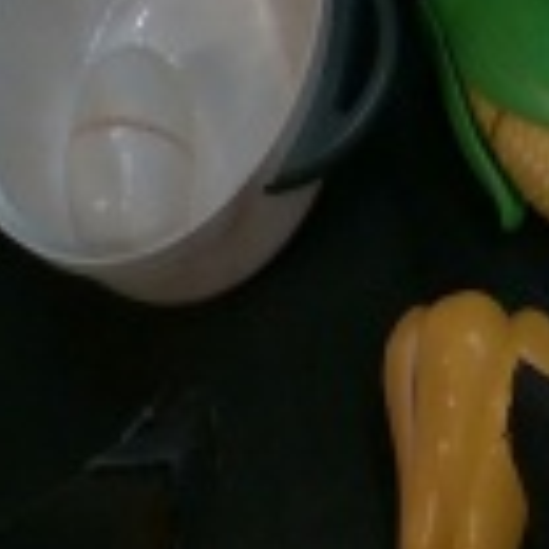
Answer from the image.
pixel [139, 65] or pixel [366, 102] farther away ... Pixel [139, 65]
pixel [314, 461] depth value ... 24 centimetres
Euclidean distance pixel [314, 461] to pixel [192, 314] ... 5 centimetres
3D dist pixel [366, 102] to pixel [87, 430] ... 12 centimetres
